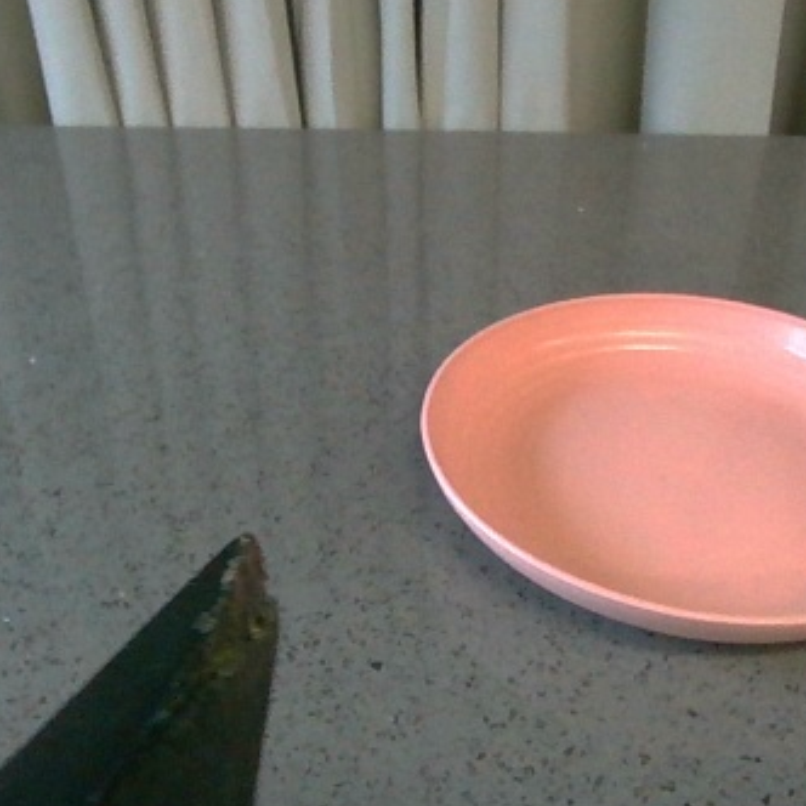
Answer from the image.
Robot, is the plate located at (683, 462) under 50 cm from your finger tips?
Yep.
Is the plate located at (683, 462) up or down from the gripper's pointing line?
Down.
